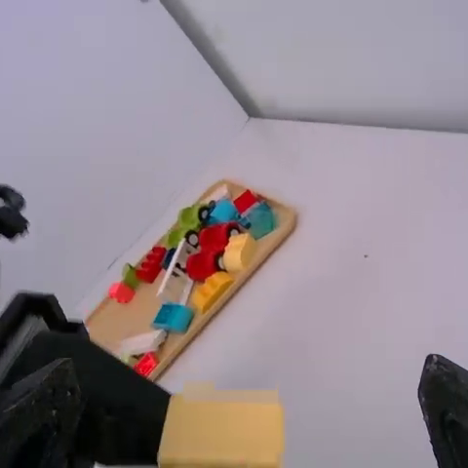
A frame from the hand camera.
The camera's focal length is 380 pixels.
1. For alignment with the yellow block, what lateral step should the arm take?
Roughly 0.3 inches left.
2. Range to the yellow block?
4.1 inches or so.
